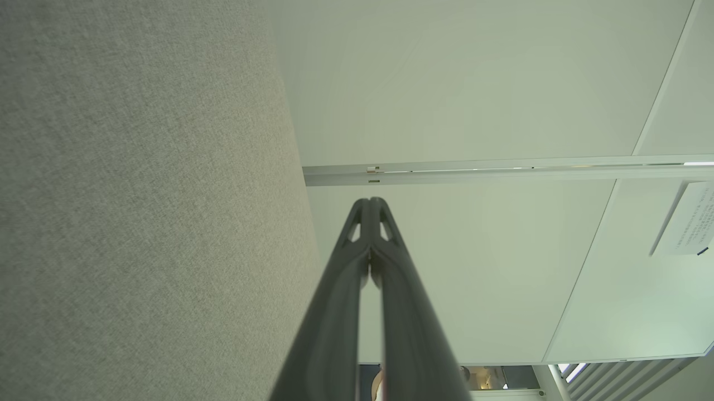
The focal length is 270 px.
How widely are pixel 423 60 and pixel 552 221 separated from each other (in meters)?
0.672

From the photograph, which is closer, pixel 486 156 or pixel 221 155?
pixel 221 155

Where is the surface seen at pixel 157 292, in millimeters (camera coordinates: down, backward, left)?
(68, -173, 132)

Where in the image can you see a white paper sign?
(683, 219)

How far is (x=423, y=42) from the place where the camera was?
636 millimetres

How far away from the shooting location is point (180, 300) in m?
0.190

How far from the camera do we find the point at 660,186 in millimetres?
790

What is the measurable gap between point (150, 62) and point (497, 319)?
1348 millimetres

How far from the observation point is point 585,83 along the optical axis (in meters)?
0.650

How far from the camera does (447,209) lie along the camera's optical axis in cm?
87.9

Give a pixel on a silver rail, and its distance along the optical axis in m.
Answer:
[474, 169], 0.796 m

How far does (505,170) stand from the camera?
2.582ft

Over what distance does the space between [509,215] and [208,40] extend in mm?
919

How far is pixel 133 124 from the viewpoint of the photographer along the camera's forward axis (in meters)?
0.157

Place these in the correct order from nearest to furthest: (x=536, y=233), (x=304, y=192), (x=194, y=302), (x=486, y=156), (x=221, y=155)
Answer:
(x=194, y=302), (x=221, y=155), (x=304, y=192), (x=486, y=156), (x=536, y=233)

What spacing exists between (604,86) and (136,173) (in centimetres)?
92.7

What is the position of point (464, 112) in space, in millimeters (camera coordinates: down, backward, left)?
(-205, -712, -280)

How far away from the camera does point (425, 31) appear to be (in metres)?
0.625

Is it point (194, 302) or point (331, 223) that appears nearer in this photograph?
point (194, 302)
